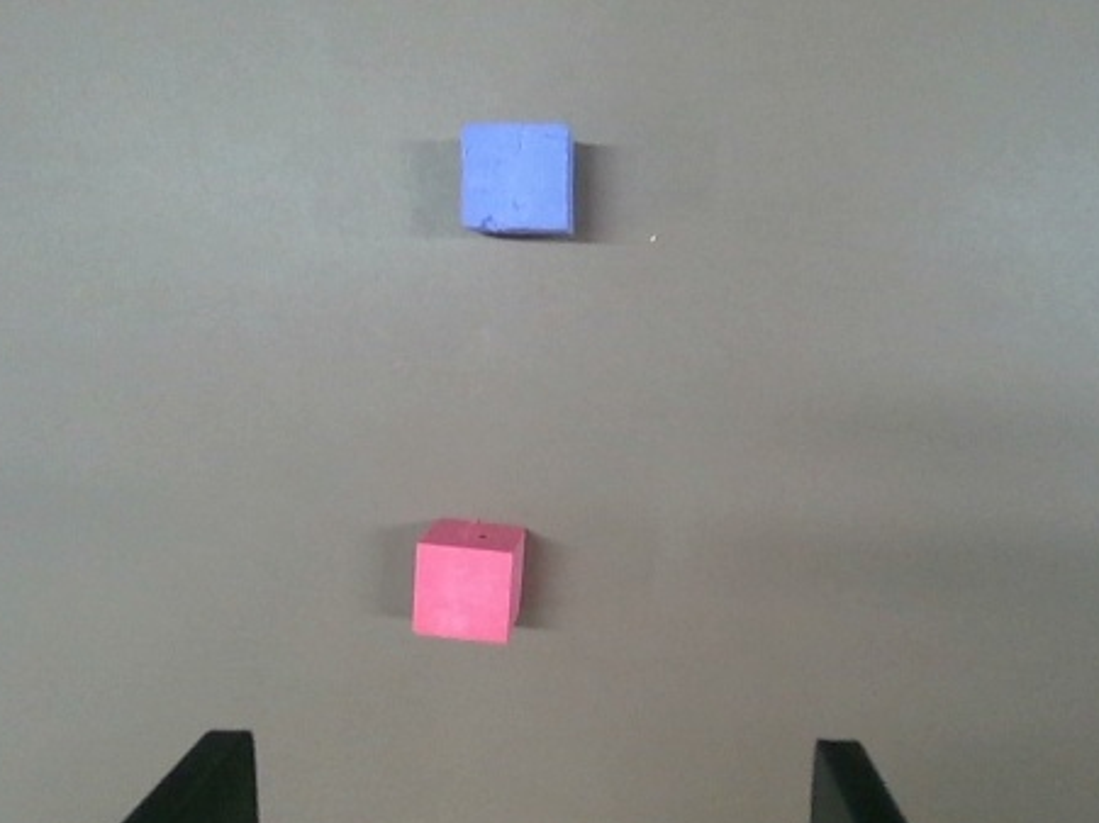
1. Tell me the distance from the viewpoint to the purple-blue cube located at (x=520, y=171). Roughly is fine. Use a full sentence.
From the lens, the purple-blue cube located at (x=520, y=171) is about 21 in away.
2. Estimate the camera's range to the red-pink block located at (x=466, y=558). Roughly is fine. Use a full sentence.
Looking through the camera, the red-pink block located at (x=466, y=558) is about 23 in away.
3. Does the red-pink block located at (x=466, y=558) measure wider than 4 in across? True or false?
false
4. Roughly how far is the purple-blue cube located at (x=520, y=171) from the red-pink block located at (x=466, y=558) in the actual scene? Roughly is fine. Use a full sentence.
The purple-blue cube located at (x=520, y=171) and the red-pink block located at (x=466, y=558) are 9 in apart.
